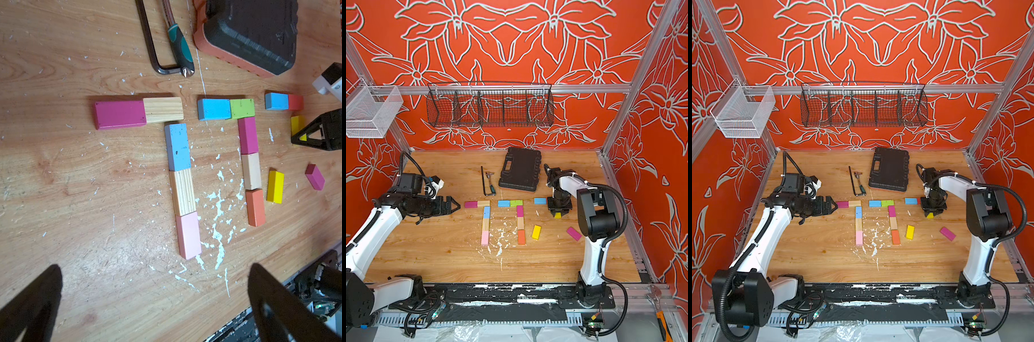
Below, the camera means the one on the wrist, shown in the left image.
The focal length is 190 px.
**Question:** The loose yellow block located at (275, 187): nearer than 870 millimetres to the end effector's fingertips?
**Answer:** Yep.

